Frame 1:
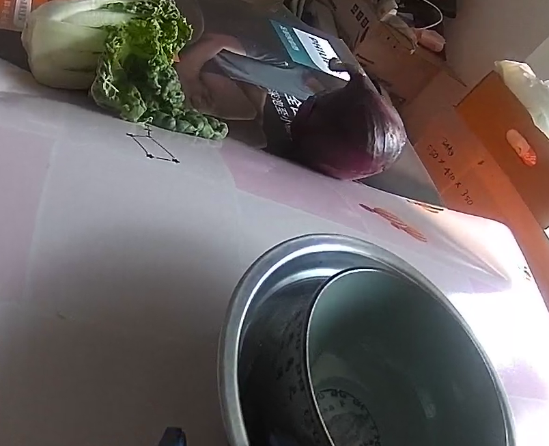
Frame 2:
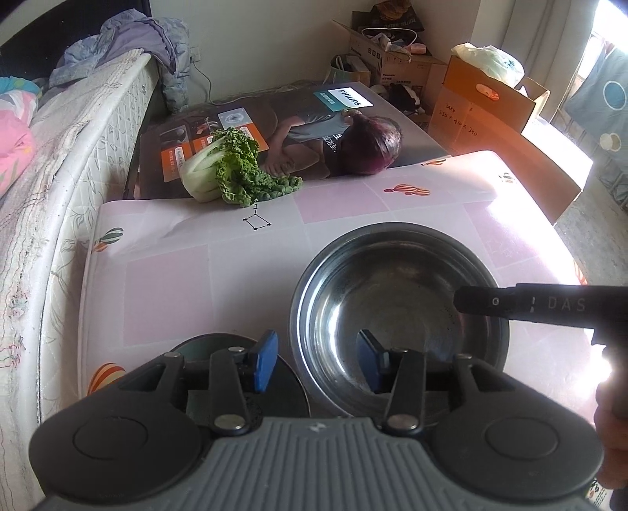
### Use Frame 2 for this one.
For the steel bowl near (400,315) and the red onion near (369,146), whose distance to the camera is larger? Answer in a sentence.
Out of the steel bowl near (400,315) and the red onion near (369,146), the one further from the camera is the red onion.

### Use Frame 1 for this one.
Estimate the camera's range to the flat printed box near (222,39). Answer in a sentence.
The estimated depth of the flat printed box near (222,39) from the camera is 54 centimetres.

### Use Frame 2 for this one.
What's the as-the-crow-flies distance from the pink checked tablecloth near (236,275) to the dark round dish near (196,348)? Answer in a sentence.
distance from the pink checked tablecloth near (236,275) to the dark round dish near (196,348) is roughly 10 centimetres

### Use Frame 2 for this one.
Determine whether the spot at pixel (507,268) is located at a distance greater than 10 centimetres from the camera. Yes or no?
Yes

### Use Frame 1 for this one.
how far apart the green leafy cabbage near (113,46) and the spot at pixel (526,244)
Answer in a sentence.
The segment joining the green leafy cabbage near (113,46) and the spot at pixel (526,244) has a length of 84 centimetres.

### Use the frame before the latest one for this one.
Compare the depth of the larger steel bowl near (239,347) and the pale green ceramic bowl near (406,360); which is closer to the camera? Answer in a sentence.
Of the larger steel bowl near (239,347) and the pale green ceramic bowl near (406,360), the camera is closer to the larger steel bowl.

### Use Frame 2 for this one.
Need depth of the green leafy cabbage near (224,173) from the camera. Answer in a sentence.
Measured from the camera, the green leafy cabbage near (224,173) is 34 centimetres away.

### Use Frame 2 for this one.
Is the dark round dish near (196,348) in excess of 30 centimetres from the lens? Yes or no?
No

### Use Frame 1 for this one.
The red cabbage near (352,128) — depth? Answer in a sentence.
Measured from the camera, the red cabbage near (352,128) is 42 centimetres away.

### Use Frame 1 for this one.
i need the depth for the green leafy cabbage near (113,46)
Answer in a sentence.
The distance between the lens and the green leafy cabbage near (113,46) is 31 centimetres.

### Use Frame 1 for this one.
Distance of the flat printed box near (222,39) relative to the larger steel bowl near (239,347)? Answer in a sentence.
The direct distance between the larger steel bowl near (239,347) and the flat printed box near (222,39) works out to 45 centimetres.

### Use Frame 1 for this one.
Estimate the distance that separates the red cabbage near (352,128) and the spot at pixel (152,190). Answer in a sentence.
The straight-line distance between the red cabbage near (352,128) and the spot at pixel (152,190) is 21 centimetres.

